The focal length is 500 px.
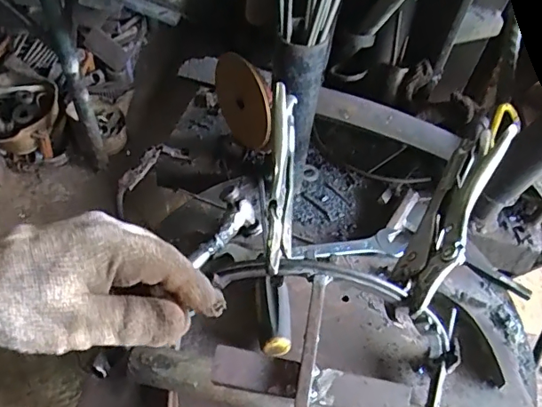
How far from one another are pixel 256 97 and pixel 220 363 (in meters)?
0.284

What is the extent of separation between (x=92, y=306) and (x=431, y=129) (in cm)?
50.2

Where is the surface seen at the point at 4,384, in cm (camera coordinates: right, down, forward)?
(-64.7, 43.9, 122.3)

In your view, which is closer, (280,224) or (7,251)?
(7,251)

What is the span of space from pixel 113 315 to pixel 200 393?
15.8 centimetres

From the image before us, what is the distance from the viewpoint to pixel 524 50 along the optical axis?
0.686 m

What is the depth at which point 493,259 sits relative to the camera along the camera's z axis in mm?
657

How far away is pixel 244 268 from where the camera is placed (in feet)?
1.355

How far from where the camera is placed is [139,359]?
0.413 meters

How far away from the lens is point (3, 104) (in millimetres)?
1560

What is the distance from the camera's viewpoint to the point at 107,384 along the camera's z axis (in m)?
0.430

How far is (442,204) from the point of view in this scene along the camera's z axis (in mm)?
463

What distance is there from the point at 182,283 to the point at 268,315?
0.574 feet

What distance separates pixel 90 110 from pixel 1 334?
1.329 m

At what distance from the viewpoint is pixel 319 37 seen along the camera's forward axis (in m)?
0.466

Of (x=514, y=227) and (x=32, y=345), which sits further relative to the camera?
(x=514, y=227)

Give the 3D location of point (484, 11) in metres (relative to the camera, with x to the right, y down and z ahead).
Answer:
(0.317, -0.284, 0.746)

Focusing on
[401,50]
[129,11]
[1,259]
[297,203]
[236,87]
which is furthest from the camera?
[129,11]

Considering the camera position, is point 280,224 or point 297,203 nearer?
point 280,224

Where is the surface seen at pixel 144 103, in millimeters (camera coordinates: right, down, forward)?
(-480, -379, 1908)

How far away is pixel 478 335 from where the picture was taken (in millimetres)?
490

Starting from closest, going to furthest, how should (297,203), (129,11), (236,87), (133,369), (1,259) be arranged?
(1,259)
(133,369)
(236,87)
(297,203)
(129,11)

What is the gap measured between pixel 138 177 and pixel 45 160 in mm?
1170
